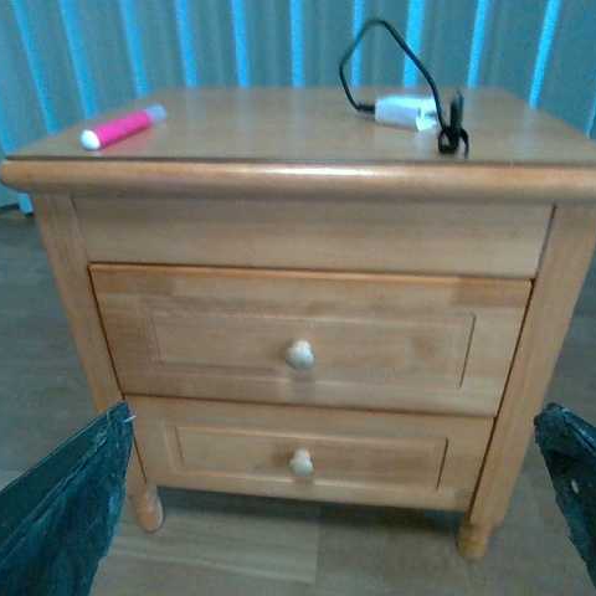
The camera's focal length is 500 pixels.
### Which direction should a lid resting on the round knob near (298, 354) be shifted in the image to cover the pink marker near (107, 133) instead, left or right?
left

### Reading the photo left to right like a line of English text, do you come to the pink marker near (107, 133) before or after the photo's centre?
before

### Sweeping a ruler's edge top-to-bottom across the picture, which object does it meet first, the pink marker near (107, 133) or the round knob near (298, 354)?
the pink marker

